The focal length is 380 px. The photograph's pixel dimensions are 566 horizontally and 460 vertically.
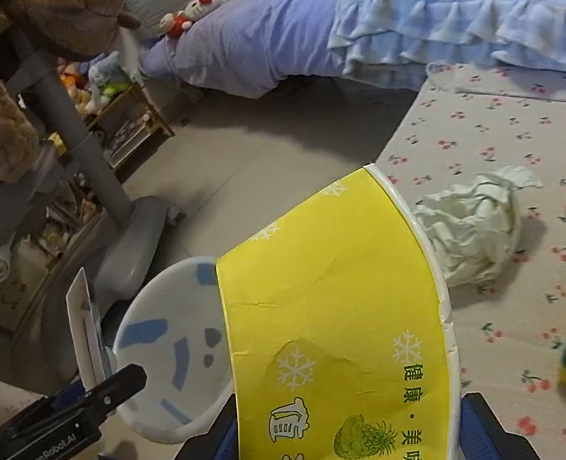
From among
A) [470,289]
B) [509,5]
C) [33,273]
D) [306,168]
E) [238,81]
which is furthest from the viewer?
[33,273]

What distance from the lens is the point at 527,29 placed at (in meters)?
0.269

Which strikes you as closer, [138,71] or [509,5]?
[509,5]

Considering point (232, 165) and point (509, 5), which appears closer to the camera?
point (509, 5)

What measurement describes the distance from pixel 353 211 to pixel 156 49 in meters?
1.632

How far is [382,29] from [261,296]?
0.461m

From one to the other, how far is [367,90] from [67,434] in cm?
99.1

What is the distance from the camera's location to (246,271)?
0.356 feet

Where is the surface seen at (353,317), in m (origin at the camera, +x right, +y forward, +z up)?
(0.018, 0.095, -0.023)

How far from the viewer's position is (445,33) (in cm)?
37.3

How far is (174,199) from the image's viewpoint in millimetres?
1240

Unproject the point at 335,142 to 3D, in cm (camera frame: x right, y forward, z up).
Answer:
(12.9, 96.5, 23.2)

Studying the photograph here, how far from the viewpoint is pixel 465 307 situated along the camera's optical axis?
0.695 feet

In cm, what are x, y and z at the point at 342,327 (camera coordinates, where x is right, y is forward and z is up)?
(1.5, 9.5, -2.5)

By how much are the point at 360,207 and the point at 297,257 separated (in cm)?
2.5

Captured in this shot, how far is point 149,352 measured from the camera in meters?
0.408

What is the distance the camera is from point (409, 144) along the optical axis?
335mm

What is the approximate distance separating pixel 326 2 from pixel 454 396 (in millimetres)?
719

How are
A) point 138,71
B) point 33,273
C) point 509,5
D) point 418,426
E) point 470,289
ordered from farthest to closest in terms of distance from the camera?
1. point 138,71
2. point 33,273
3. point 509,5
4. point 470,289
5. point 418,426

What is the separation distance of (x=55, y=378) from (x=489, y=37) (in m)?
1.368

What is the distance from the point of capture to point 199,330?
1.512 feet

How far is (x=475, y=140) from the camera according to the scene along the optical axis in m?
0.298

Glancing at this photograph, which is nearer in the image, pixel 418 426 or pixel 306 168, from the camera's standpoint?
pixel 418 426
